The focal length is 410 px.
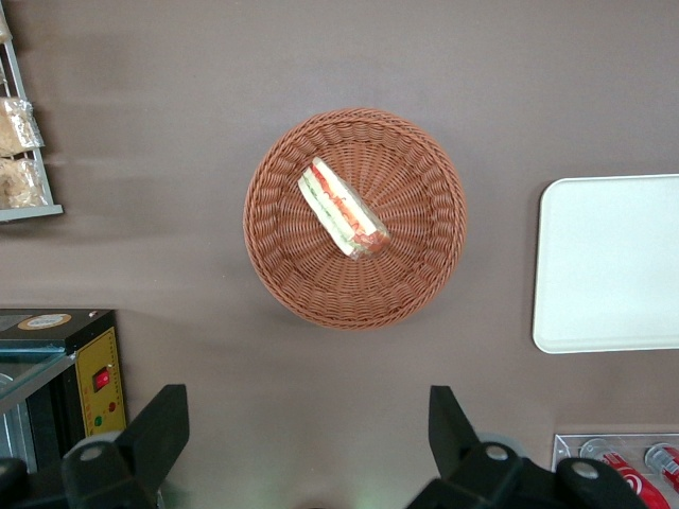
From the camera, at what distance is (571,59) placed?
21.75 inches

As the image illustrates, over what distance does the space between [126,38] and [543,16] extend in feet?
1.822

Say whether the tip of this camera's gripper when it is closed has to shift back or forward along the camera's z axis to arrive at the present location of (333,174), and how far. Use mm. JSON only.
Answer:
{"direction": "forward", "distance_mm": 358}

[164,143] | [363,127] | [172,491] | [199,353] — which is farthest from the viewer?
[172,491]

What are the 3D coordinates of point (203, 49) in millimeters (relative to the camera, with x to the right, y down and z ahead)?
(-187, -283, 549)

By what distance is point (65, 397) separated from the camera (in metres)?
0.513

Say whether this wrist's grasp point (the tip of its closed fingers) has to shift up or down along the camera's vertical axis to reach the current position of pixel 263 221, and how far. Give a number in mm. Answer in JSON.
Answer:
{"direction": "up", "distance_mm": 106}

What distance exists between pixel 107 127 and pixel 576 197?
2.204ft

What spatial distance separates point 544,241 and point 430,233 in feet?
0.571

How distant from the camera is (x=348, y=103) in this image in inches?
22.18

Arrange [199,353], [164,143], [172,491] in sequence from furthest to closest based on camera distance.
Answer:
[172,491] > [199,353] > [164,143]

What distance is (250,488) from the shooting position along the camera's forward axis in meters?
0.694

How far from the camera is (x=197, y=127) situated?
0.570 meters

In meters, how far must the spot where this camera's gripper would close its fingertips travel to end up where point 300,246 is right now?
0.439

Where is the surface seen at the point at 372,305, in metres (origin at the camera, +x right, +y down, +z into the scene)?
(0.044, 0.066, 0.592)

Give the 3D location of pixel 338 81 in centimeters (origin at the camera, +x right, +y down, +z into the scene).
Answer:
(-0.5, -24.3, 55.7)

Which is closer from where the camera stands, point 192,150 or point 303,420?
point 192,150

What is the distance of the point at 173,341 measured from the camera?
2.090 feet

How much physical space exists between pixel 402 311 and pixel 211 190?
1.051 feet

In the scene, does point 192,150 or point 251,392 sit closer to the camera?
point 192,150

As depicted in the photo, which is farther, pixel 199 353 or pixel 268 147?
pixel 199 353

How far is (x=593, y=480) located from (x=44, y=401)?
23.95 inches

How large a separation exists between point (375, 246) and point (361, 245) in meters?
0.026

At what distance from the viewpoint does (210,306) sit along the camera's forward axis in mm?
626

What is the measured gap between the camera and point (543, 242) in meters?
0.603

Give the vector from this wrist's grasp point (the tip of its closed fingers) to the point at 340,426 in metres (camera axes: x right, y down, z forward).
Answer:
(0.008, 0.220, 0.506)

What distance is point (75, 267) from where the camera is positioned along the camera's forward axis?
61.2 cm
